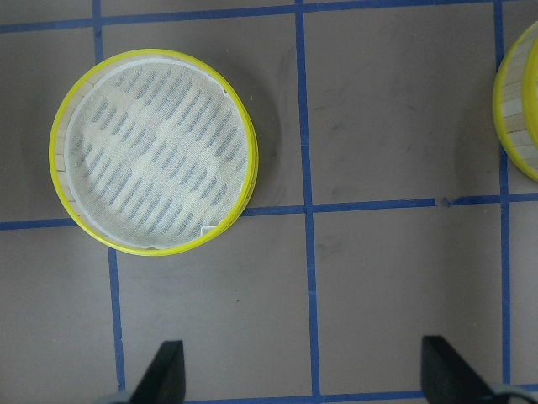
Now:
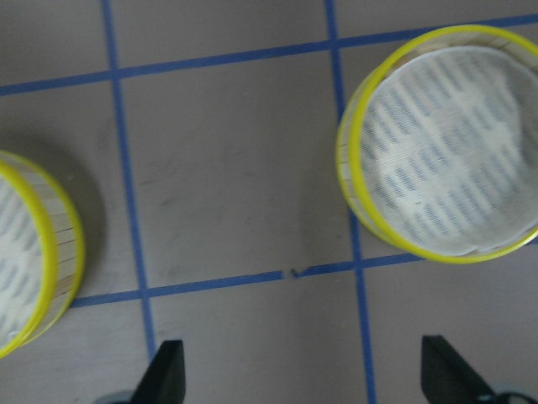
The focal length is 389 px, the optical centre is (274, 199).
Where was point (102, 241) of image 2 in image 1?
[275, 158]
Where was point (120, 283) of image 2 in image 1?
[287, 197]
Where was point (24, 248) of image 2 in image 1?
[214, 154]
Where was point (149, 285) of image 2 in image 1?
[313, 202]
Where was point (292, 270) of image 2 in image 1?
[445, 199]
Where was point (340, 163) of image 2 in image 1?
[502, 102]
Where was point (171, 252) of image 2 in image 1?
[336, 173]
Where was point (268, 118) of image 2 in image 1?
[435, 58]
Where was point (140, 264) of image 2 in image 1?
[307, 182]
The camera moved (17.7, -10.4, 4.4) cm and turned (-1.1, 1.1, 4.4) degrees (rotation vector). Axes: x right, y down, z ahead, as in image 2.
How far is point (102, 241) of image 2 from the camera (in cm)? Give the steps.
Same point in image 1: (275, 158)
Lens distortion: small
Without the rotation = (275, 158) rotated by (1.1, -1.1, -4.4) degrees = (264, 151)
Parallax in x = 264 - 102 = 162 px
Pixels from centre = 264 - 274 = -10 px
Depth = (focal length · move right - pixels from centre · move ahead) / parallax = (389 · 17.7 - (-10) · 4.4) / 162 = (6885.3 - (-44)) / 162 = 6929.3 / 162 = 42.8 cm
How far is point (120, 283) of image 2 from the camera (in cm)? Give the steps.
Same point in image 1: (287, 197)
Lens distortion: small
Without the rotation = (287, 197) rotated by (1.1, -1.1, -4.4) degrees = (279, 189)
Parallax in x = 279 - 120 = 159 px
Pixels from centre = 279 - 274 = 5 px
Depth = (focal length · move right - pixels from centre · move ahead) / parallax = (389 · 17.7 - 5 · 4.4) / 159 = (6885.3 - 22) / 159 = 6863.3 / 159 = 43.2 cm
